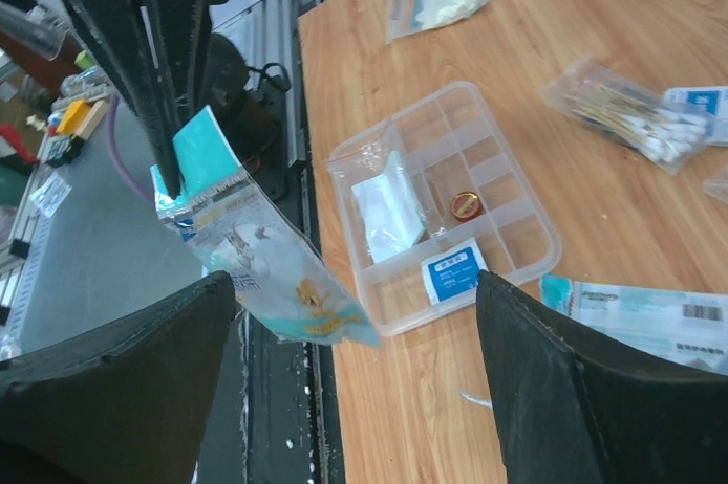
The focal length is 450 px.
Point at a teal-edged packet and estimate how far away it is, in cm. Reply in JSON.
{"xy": [234, 229], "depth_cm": 15.0}
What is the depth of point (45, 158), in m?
0.815
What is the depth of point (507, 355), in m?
0.113
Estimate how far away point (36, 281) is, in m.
0.665
